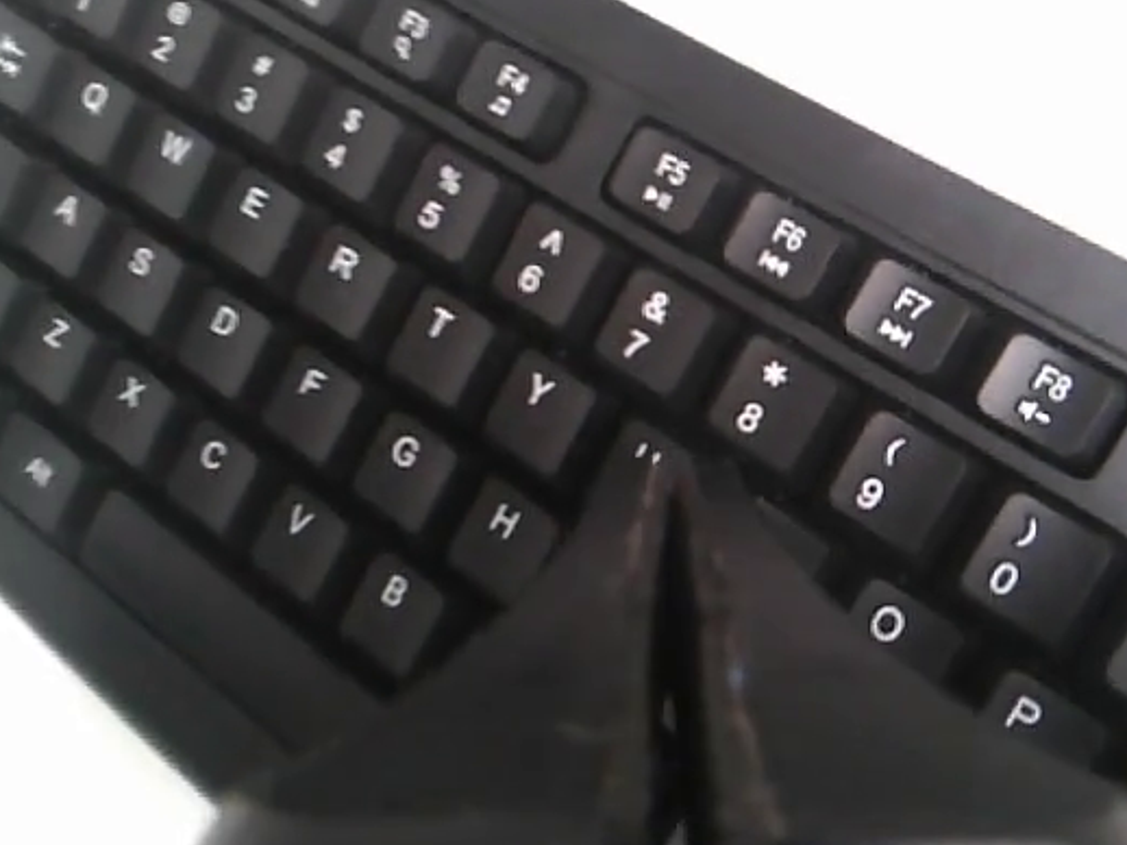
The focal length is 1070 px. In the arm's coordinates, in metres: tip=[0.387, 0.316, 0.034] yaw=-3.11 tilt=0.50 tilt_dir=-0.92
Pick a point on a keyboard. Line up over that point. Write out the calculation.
Keyboard: at (370, 236)
Where the gripper would land: (728, 546)
Offset right in the picture ≈ -0.059 m
Offset up in the picture ≈ 0.044 m
Picture right, in the arm's axes = (cos(yaw), sin(yaw)) = (cos(-3.11), sin(-3.11)) = (-1.000, -0.032)
Picture up, in the arm's axes = (-sin(yaw), cos(yaw)) = (0.032, -1.000)
Move = offset right × picture right + offset up × picture up = -0.059 × (-1.000, -0.032) + 0.044 × (0.032, -1.000) = (0.060, -0.042) m
Target = tip + move = (0.387, 0.316) + (0.060, -0.042) = (0.447, 0.274) m
Length of the move = √(0.060² + (-0.042)²) = 0.073 m
Lined up already (within 0.02 m)? 0.073 ≥ 0.02, so no
